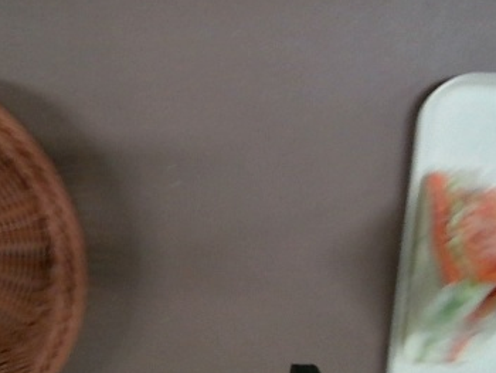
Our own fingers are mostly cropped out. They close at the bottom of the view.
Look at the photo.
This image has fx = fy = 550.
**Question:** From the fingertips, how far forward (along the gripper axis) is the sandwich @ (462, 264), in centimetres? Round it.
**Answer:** ~18 cm

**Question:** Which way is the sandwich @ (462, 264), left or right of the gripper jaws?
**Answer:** right

